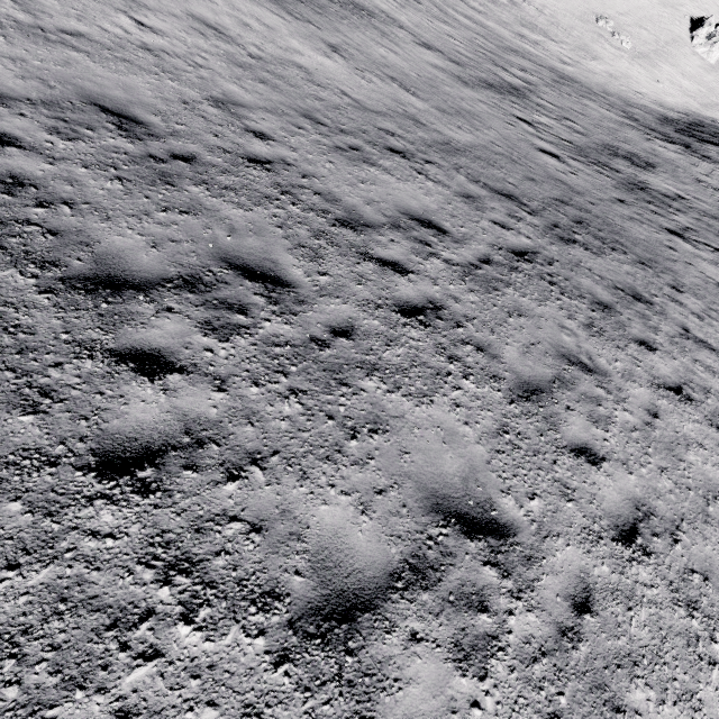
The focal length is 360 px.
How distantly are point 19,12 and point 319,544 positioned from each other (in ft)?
34.9

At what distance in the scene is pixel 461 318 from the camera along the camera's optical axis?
5988 millimetres

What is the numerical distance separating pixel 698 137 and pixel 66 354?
48412 mm

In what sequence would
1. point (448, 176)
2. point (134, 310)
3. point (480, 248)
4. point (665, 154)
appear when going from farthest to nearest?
1. point (665, 154)
2. point (448, 176)
3. point (480, 248)
4. point (134, 310)

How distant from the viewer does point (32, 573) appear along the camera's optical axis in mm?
2494

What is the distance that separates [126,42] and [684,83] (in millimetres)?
67327

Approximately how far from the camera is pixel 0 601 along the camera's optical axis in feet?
7.77

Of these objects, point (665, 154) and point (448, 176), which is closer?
point (448, 176)

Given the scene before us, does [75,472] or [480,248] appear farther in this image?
[480,248]

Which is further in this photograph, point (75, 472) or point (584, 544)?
point (584, 544)

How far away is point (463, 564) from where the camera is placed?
3.64m

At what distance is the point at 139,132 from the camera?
233 inches

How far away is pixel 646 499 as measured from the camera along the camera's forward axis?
16.8 ft

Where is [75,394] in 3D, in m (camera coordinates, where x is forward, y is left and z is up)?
(3.26, 2.57, -0.32)

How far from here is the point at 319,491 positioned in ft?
11.5

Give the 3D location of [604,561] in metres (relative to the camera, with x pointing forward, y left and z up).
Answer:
(4.28, -2.92, -2.40)

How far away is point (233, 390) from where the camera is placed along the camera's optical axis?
382cm

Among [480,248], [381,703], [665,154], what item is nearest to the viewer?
[381,703]

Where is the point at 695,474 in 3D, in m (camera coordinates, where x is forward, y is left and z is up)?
(5.84, -5.47, -1.87)

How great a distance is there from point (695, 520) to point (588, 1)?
69.1m

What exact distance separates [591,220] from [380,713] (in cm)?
1302

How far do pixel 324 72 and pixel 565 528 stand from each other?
42.0 feet

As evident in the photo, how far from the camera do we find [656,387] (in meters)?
6.90
